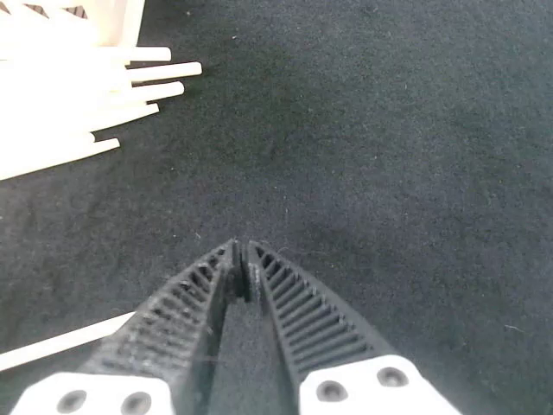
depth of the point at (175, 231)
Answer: 6.9 inches.
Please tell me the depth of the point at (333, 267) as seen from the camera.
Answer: 6.9 inches.
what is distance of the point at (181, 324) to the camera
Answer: 3.8 inches.
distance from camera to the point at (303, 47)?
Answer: 8.2 inches.
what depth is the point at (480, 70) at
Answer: 8.2 inches.
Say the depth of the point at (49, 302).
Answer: 6.4 inches.
